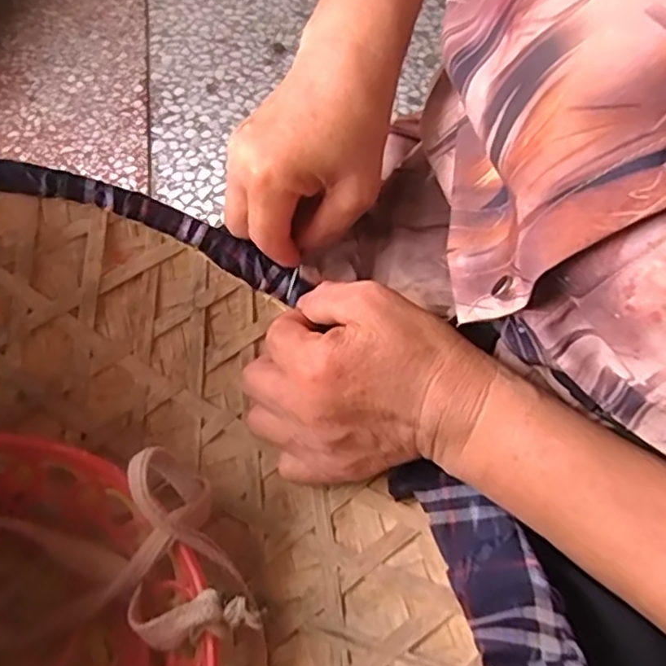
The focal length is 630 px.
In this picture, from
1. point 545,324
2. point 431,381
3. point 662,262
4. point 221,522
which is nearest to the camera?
point 662,262

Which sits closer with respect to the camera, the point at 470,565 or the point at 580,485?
the point at 580,485

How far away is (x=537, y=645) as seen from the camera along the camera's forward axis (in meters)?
0.271

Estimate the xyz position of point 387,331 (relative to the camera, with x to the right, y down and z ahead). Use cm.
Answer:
(2.4, -0.1, 29.3)

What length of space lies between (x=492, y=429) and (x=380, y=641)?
0.106 metres

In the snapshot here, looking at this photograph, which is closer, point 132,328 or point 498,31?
point 498,31

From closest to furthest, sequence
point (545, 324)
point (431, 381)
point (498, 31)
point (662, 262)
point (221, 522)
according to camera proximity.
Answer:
point (662, 262)
point (498, 31)
point (545, 324)
point (431, 381)
point (221, 522)

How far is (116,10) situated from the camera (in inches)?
42.38

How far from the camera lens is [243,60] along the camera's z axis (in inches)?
41.02

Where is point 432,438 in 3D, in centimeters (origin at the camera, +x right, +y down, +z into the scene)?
(4.4, 4.7, 29.9)

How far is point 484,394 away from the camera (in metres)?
0.287

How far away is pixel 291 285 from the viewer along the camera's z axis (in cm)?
36.2

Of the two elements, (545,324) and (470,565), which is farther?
(470,565)

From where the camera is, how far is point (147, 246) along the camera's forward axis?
1.127ft

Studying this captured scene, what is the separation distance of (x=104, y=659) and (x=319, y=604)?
10.6 cm

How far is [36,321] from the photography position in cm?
31.6

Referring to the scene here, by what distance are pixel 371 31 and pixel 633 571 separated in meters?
0.255

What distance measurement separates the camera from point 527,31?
0.213m

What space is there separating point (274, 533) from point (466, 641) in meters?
0.101

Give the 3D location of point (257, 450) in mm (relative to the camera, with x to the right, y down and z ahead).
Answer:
(-42, 63, 348)

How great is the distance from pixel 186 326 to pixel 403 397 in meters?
0.133

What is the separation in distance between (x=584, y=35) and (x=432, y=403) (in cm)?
16.0

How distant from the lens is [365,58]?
29.5 centimetres
